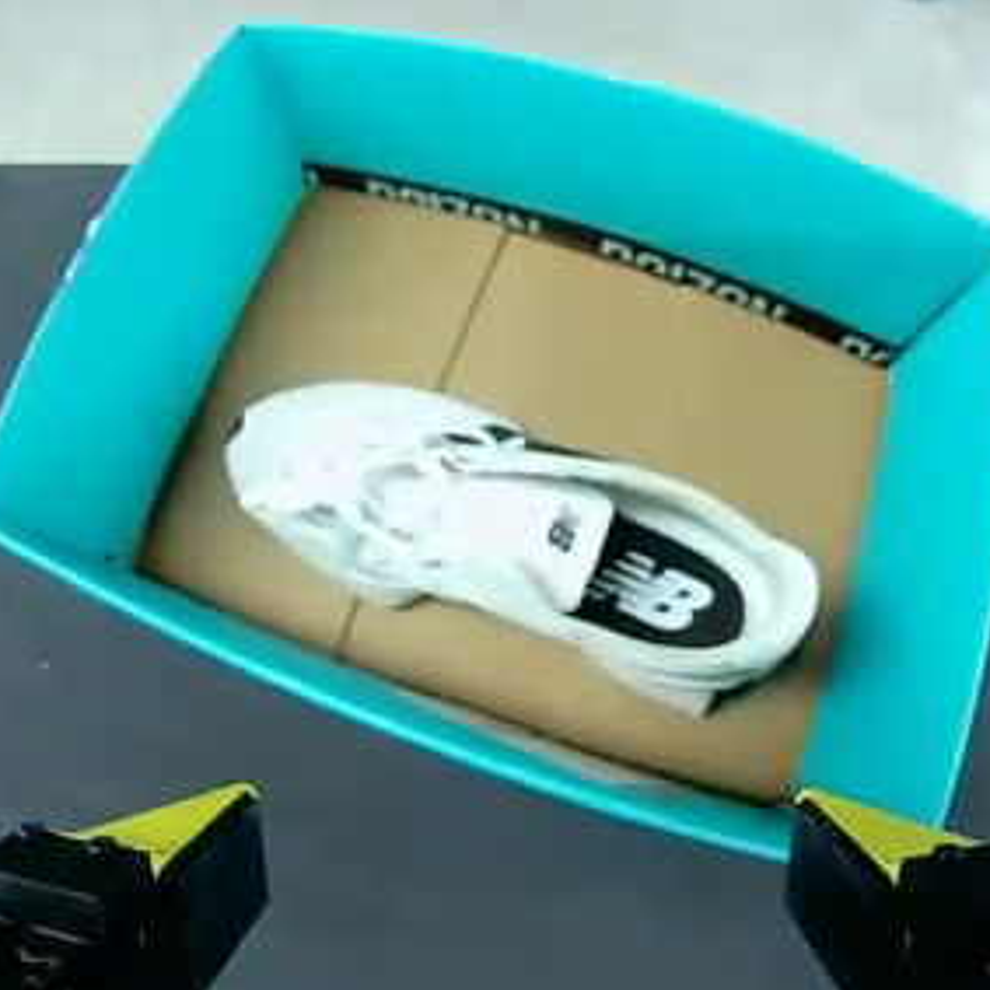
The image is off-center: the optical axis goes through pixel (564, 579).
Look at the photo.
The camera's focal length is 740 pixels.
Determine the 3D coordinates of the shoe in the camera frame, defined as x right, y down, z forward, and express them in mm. [-52, -20, 313]
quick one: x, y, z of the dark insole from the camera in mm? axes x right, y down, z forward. [59, 24, 340]
